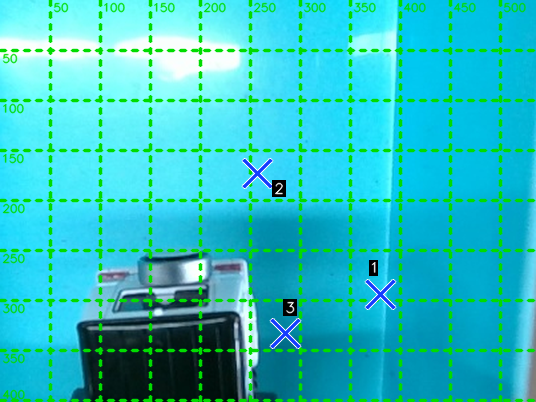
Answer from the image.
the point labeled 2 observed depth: 25.6 centimeters
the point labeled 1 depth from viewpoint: 27.3 centimeters
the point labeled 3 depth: 26.7 centimeters
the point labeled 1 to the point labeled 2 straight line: 9.1 centimeters
